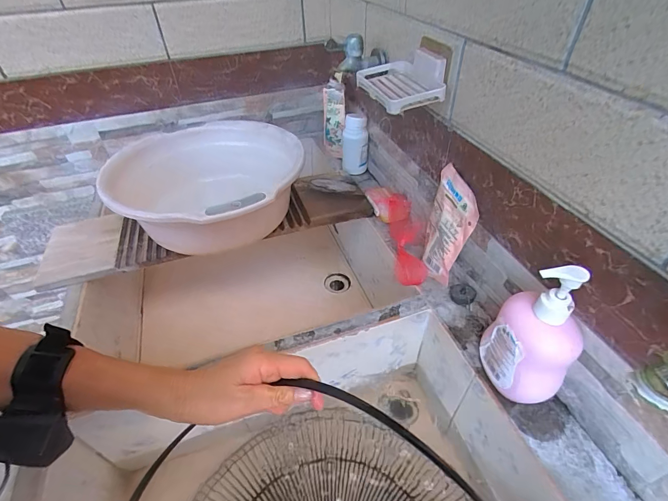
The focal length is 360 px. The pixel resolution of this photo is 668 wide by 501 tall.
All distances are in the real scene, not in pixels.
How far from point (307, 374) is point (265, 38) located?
75.0 cm

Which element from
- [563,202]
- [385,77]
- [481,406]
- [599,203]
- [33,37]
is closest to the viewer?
[599,203]

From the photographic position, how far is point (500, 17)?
352 millimetres

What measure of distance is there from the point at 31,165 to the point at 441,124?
0.847 metres

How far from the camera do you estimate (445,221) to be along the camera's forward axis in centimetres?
49.6

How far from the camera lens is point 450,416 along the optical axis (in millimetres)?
528

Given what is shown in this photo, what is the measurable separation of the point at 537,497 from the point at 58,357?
487 mm

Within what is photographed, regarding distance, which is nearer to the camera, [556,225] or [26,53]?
[556,225]

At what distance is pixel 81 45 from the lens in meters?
0.676

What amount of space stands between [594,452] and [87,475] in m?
0.581

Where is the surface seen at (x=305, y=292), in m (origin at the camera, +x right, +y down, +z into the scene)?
(-0.066, 0.095, 0.814)

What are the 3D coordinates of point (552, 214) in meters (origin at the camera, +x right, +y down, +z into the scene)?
(0.221, -0.037, 0.361)

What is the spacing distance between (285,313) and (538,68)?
0.640m

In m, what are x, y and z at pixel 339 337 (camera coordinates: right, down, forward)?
(0.008, 0.119, 0.490)

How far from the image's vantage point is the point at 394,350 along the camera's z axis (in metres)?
0.551

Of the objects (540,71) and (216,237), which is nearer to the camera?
(540,71)

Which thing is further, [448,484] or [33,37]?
[33,37]

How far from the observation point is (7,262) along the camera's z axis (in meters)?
0.869

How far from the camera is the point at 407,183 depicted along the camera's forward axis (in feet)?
2.114

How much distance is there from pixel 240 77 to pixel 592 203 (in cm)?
75.4

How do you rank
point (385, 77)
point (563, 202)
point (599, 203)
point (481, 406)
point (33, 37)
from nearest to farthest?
point (599, 203), point (563, 202), point (481, 406), point (385, 77), point (33, 37)

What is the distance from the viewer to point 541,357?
1.174 feet

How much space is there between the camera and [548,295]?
338 mm
